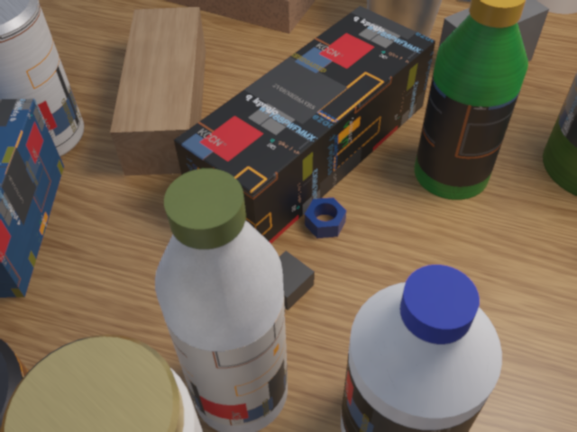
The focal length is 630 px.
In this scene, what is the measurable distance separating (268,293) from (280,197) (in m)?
0.154

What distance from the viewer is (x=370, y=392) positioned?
27.4 cm

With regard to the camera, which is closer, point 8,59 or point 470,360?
point 470,360

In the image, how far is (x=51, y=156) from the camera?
46.6 cm

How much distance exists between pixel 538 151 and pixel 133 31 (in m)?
0.341

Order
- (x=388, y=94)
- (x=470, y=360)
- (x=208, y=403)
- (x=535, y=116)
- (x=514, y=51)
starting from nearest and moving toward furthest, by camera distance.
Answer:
(x=470, y=360), (x=208, y=403), (x=514, y=51), (x=388, y=94), (x=535, y=116)

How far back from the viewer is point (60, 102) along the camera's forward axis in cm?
46.7

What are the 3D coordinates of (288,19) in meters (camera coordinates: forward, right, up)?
(0.580, 0.000, 0.182)

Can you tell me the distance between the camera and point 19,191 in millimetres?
410

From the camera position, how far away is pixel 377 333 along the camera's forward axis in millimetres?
273

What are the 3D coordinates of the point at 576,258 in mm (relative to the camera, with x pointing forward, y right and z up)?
(428, 196, -29)

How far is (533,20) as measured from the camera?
519 millimetres

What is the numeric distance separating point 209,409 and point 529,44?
1.346 feet

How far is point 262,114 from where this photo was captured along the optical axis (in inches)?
16.78

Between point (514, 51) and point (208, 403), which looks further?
point (514, 51)

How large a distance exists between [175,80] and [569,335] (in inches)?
12.98

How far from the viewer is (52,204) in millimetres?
466

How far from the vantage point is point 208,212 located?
0.233m

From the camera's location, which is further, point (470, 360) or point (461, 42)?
point (461, 42)

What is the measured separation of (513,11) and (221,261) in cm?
23.0

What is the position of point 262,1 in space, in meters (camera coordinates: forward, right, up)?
(0.578, -0.024, 0.198)

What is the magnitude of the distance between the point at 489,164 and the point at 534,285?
0.292 ft

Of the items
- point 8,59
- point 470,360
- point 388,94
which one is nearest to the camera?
point 470,360
